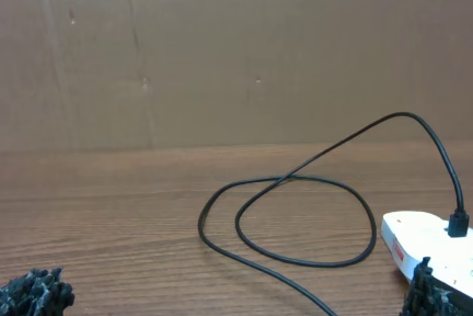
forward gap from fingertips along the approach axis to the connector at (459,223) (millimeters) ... 171
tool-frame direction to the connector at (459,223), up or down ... down
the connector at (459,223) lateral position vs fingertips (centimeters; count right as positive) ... 18.3
